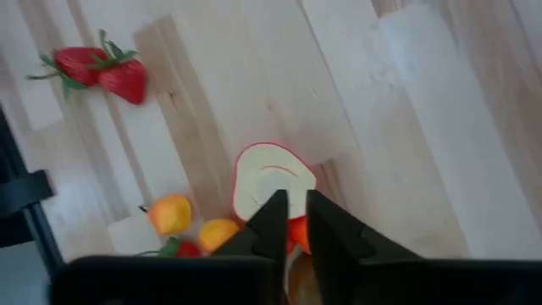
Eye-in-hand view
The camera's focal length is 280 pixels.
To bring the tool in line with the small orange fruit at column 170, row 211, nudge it left.
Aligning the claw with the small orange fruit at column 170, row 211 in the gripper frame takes 0.085 meters to the left and 0.054 meters down.
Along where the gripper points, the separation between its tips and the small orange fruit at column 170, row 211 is 0.078 meters.
